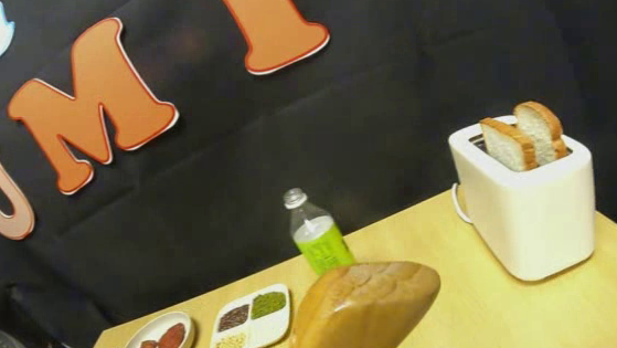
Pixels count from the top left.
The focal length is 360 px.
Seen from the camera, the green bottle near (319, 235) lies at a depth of 44.4 centimetres.
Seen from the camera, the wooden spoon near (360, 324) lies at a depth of 7.8 centimetres.
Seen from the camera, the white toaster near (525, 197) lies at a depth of 30.0 centimetres.
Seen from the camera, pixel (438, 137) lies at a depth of 65.7 centimetres.
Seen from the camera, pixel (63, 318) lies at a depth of 83.5 centimetres.
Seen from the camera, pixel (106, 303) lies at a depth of 82.0 centimetres.
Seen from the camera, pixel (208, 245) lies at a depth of 74.4 centimetres.
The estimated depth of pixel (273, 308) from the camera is 54.2 centimetres.
